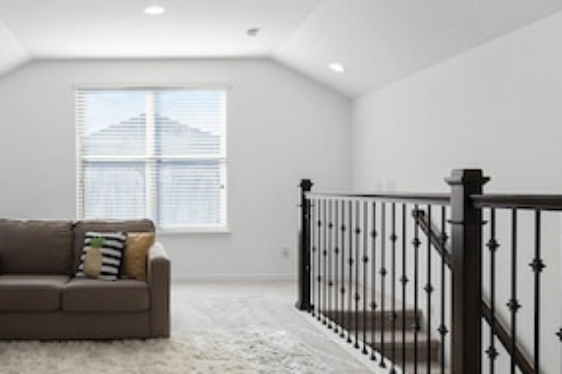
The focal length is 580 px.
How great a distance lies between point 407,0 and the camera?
14.5ft

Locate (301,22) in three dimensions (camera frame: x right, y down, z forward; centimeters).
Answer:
(14, -148, 548)

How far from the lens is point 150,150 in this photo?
21.9ft

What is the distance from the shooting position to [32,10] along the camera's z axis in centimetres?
457

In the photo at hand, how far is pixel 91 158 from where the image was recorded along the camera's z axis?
6518 mm

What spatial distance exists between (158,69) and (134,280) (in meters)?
3.27

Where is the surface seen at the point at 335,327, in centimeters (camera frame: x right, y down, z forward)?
(35, 102, 444)

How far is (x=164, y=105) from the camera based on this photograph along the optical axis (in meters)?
6.71

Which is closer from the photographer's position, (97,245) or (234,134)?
(97,245)

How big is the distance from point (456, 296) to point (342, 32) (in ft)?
10.7

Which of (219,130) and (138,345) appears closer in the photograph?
(138,345)

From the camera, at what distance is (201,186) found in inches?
268

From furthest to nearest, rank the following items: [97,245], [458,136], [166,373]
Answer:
[458,136], [97,245], [166,373]

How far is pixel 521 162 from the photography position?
4362 mm

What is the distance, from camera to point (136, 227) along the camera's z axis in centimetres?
466

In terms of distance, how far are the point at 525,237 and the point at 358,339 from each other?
4.19 ft

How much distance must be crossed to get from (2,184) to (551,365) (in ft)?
17.6

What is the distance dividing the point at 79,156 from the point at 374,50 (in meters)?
3.36

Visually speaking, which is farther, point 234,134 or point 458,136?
point 234,134

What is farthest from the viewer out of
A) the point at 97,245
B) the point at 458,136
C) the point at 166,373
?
the point at 458,136

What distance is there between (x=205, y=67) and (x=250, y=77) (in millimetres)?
534

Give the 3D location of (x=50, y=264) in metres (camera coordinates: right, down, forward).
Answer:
(-1.82, 0.62, 4.34)

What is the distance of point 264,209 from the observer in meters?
6.88
